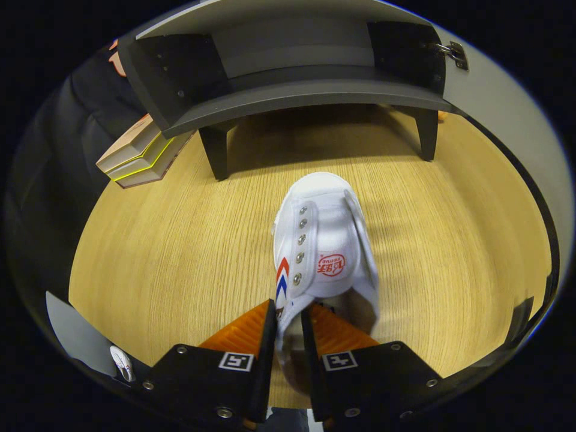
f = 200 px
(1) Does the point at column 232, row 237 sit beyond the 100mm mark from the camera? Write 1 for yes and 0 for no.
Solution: 1
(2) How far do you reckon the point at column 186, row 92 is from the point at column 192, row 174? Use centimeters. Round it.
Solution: approx 15cm
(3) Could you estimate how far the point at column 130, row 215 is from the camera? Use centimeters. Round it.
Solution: Close to 27cm.
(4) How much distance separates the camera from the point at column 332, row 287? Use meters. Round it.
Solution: It's about 0.11m away.
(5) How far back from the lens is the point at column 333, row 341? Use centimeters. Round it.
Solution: It's roughly 8cm from the lens.
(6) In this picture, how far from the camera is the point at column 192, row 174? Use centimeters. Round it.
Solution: Somewhere near 28cm.
